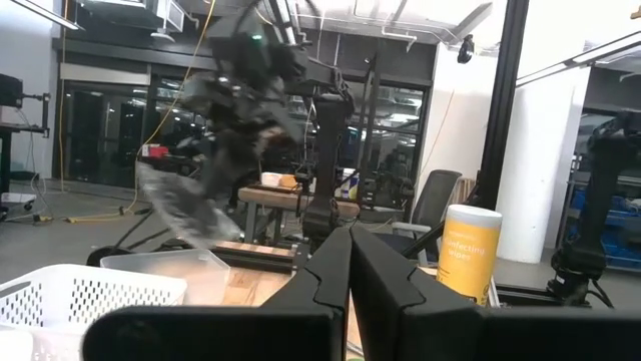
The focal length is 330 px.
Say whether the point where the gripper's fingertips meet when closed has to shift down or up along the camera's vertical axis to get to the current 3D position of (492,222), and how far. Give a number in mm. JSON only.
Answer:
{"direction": "down", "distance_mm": 55}

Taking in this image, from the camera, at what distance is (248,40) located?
1.265 ft

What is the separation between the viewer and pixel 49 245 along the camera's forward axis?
2.782 meters

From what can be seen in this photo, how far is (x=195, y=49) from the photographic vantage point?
4.142 meters

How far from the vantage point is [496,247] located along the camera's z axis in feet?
2.119

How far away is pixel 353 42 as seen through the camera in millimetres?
3981

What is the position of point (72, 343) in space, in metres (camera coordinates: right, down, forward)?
(-0.240, 0.153, 0.307)

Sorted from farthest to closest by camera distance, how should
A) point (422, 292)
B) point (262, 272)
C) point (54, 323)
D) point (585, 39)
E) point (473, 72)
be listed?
point (473, 72) → point (585, 39) → point (262, 272) → point (54, 323) → point (422, 292)

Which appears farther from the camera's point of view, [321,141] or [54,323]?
[321,141]

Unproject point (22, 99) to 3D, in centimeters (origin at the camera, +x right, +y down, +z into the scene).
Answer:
(-333.1, -93.1, 355.9)

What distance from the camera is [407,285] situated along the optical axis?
0.066 meters

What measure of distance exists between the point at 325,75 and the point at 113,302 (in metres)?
0.505

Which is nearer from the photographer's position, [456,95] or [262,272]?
[262,272]

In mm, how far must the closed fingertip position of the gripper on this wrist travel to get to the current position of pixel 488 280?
660

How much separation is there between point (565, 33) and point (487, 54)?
2.474 feet

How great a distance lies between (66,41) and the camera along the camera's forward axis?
4.156 m

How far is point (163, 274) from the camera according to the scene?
0.585 meters

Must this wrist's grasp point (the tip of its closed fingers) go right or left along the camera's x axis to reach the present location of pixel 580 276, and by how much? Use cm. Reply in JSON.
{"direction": "right", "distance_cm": 59.2}

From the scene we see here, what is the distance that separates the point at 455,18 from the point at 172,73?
11.563 feet

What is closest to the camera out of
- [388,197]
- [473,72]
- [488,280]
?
[488,280]

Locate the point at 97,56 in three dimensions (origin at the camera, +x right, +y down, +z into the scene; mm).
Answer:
(-2933, -1654, 4175)

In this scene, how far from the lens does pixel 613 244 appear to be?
3.744 meters

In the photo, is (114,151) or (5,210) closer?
(5,210)

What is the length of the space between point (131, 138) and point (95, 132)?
1.630 feet

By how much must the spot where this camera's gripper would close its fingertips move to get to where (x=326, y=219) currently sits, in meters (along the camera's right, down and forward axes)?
(-0.003, 0.060, 0.622)

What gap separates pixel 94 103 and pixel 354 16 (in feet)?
11.548

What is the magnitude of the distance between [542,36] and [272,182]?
10.506 feet
